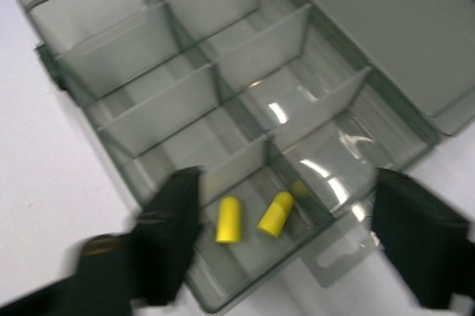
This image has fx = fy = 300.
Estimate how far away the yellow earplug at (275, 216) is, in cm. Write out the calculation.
True span ≈ 2.4 cm
Endpoints: (267, 232), (289, 194)
Apparent span = √((289 − 267)² + (232 − 194)²) = 44 px
Distance = focal length × true span ÷ apparent span = 300 × 2.4 ÷ 44 = 16.4 cm
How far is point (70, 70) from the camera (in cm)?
15.7
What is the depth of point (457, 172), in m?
0.175
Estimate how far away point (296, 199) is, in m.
0.165
